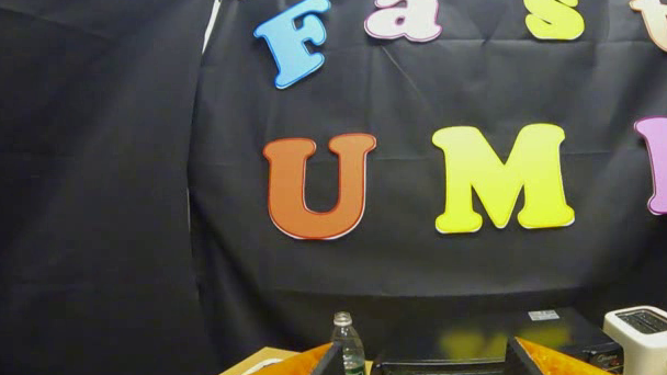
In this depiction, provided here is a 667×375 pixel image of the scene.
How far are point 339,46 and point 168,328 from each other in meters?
1.00

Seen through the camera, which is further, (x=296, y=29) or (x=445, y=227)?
(x=296, y=29)

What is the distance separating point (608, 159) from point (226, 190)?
0.98 metres

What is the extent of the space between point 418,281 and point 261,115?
655 mm

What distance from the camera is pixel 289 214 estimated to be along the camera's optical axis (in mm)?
889

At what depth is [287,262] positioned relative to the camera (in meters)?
0.87

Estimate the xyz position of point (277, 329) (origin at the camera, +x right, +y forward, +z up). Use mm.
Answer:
(-173, 873, -425)

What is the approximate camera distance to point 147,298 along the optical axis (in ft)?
2.59

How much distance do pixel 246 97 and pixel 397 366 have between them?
0.89m

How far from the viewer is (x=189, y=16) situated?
0.95 meters

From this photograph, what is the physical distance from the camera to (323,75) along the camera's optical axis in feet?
3.06

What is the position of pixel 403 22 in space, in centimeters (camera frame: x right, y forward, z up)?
(16.9, 88.9, 53.8)

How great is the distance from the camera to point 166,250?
86.4cm

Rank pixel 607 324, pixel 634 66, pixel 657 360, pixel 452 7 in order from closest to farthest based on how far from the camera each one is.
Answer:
pixel 657 360
pixel 607 324
pixel 634 66
pixel 452 7

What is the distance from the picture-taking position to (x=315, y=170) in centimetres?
89.0

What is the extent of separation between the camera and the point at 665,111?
1.870 feet

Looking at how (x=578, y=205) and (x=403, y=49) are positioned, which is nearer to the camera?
(x=578, y=205)

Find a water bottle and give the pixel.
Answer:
(350, 352)
